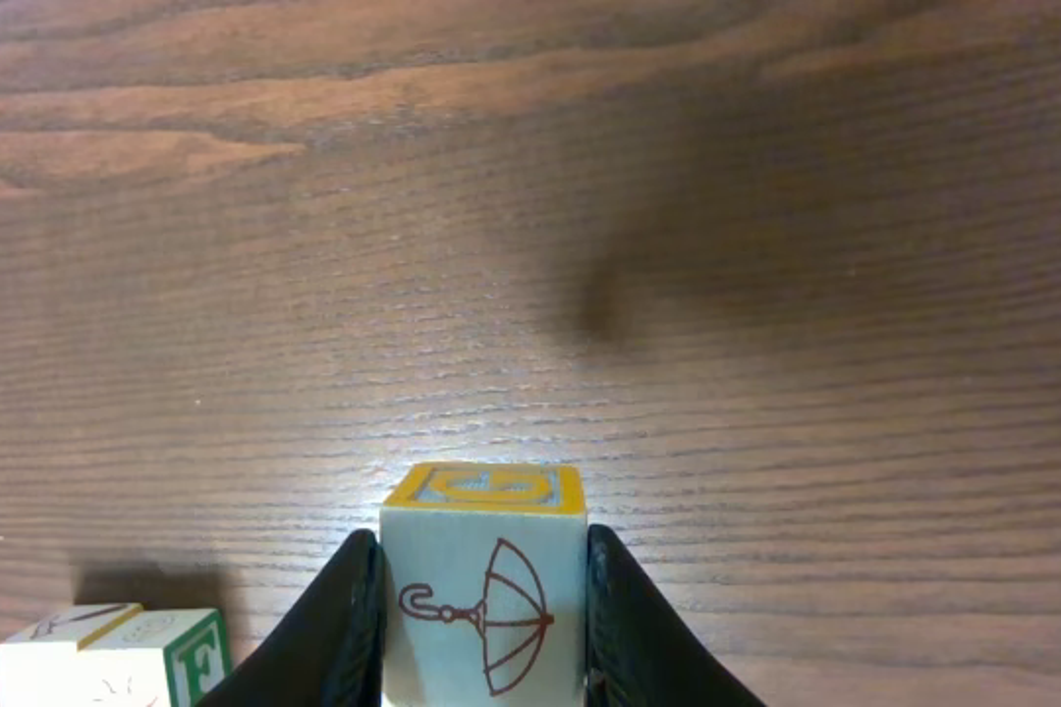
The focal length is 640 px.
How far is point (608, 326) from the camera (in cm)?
18.6
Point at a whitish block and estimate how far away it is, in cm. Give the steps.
Location: (484, 521)
Endpoints: (390, 585), (584, 585)
Apparent size = 584 - 390 = 194 px
Actual size ≈ 2.6 cm
Distance = focal length × actual size / apparent size = 640 × 2.6 / 194 = 8.6 cm
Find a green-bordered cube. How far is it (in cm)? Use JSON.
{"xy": [156, 664], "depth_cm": 18.7}
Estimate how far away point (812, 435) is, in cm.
17.5
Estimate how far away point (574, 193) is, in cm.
18.6
